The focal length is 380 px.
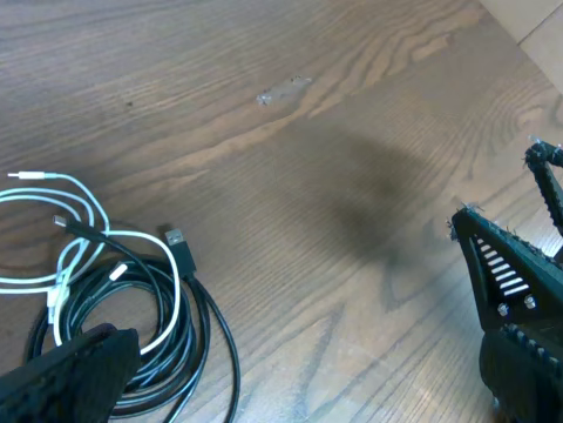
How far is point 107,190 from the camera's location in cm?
33.9

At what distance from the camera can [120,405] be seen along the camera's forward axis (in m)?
0.087

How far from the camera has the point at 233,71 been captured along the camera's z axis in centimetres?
43.3

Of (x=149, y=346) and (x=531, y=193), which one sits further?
(x=531, y=193)

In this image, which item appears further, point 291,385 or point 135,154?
point 135,154

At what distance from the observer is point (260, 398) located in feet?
1.022

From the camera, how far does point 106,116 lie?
0.365 m

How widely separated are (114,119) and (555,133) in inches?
25.79

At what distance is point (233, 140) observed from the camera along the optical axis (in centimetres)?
39.8

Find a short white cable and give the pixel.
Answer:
(11, 229)

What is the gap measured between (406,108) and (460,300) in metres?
0.257

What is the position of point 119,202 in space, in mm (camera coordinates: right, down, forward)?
(-139, -8, 338)

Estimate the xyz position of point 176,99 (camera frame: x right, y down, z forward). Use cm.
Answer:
(-10.6, -11.4, 39.6)

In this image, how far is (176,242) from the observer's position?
32.1 centimetres

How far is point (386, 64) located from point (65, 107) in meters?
0.396

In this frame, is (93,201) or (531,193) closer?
(93,201)

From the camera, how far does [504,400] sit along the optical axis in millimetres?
82

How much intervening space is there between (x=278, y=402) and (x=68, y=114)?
311 millimetres
